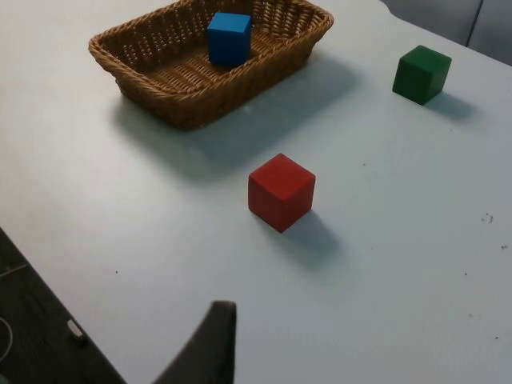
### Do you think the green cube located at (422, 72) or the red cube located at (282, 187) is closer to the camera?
the red cube

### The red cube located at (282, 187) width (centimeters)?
About 7.3 centimeters across.

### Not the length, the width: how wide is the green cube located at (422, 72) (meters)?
About 0.067 meters.

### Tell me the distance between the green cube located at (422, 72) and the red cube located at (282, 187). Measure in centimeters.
Roughly 28.2 centimeters.

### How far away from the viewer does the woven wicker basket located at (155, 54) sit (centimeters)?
Around 68.8 centimeters.

